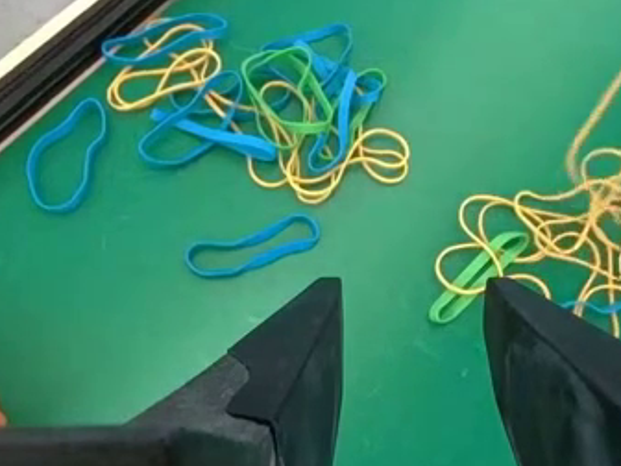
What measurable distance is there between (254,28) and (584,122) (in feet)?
0.781

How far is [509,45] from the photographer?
0.417 metres

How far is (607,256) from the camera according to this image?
0.361 meters

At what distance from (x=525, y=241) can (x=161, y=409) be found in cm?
33.2

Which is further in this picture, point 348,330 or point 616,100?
point 616,100

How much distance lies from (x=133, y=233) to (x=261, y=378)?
0.987 ft

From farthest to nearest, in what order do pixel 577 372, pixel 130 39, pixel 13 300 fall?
pixel 130 39 → pixel 13 300 → pixel 577 372

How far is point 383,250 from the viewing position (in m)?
0.359

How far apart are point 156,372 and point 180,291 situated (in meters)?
0.045

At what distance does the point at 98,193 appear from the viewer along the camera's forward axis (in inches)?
14.24

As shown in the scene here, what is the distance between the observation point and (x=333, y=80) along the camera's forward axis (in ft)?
1.262

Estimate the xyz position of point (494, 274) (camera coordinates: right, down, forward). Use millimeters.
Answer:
(110, 25, 353)

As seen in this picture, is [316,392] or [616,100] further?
[616,100]

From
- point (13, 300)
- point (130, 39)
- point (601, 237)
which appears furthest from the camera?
point (130, 39)

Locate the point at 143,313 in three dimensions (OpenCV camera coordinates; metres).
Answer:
(-0.091, 0.044, 0.339)

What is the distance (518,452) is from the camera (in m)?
0.090

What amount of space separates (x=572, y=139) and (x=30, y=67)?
0.352 m

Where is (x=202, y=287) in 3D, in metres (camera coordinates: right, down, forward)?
(-0.060, 0.030, 0.346)

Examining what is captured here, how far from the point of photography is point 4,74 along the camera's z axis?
1.222 ft

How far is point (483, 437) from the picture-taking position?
1.064 feet

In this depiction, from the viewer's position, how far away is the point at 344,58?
1.302 feet

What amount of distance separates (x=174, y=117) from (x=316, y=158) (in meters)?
0.090
